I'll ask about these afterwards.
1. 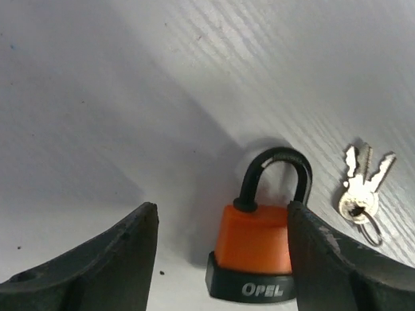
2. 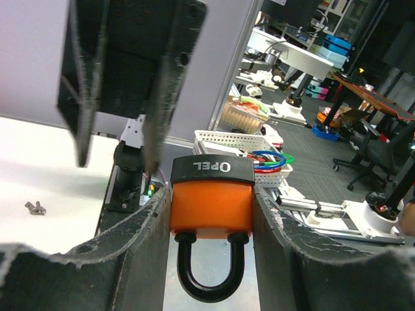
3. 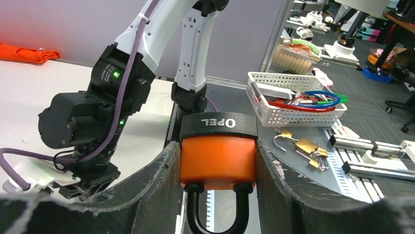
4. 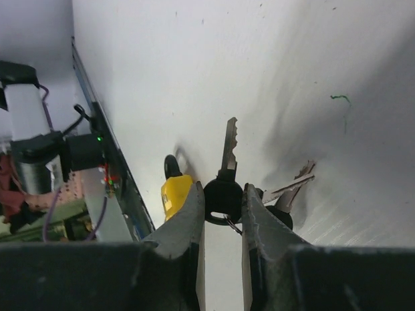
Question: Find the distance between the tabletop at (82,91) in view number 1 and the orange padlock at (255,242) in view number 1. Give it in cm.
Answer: About 9.2 cm apart.

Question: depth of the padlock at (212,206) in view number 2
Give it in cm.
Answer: 13.6 cm or so.

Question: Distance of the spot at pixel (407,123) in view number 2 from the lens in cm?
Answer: Somewhere near 283.0 cm.

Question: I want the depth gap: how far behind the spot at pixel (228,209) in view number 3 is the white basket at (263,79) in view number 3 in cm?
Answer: Looks like 37.2 cm.

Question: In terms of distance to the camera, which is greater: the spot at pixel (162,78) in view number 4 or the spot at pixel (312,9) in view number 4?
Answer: It would be the spot at pixel (162,78) in view number 4.

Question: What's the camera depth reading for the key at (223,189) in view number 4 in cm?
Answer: It's about 14.1 cm away.

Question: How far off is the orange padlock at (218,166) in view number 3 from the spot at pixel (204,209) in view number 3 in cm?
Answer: Estimated: 44.6 cm.

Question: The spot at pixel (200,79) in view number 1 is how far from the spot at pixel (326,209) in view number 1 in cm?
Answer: Best guess: 9.1 cm.

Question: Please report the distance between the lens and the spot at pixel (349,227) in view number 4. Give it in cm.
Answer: Looks like 13.0 cm.

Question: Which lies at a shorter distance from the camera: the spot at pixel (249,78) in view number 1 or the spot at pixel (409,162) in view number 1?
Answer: The spot at pixel (249,78) in view number 1, I think.

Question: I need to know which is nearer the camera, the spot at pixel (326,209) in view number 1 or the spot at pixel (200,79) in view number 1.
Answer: The spot at pixel (200,79) in view number 1 is nearer.

